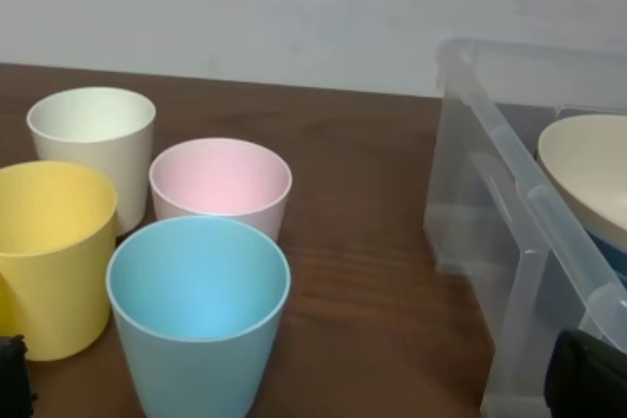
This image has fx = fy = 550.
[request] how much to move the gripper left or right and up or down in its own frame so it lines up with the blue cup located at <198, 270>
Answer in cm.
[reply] Left 4.0cm / down 9.2cm
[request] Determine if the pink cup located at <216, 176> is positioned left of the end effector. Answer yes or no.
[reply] Yes
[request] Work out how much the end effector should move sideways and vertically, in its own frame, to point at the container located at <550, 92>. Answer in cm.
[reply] Right 19.0cm / down 4.5cm
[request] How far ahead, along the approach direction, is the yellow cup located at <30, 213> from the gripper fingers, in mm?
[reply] 184mm
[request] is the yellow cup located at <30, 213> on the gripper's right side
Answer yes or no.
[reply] No
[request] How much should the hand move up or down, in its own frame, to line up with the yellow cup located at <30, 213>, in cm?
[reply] Down 7.9cm
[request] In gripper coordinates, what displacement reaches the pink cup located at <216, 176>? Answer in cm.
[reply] Left 3.8cm / down 7.8cm / forward 22.8cm
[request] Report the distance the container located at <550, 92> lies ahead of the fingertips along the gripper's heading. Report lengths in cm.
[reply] 29.2cm
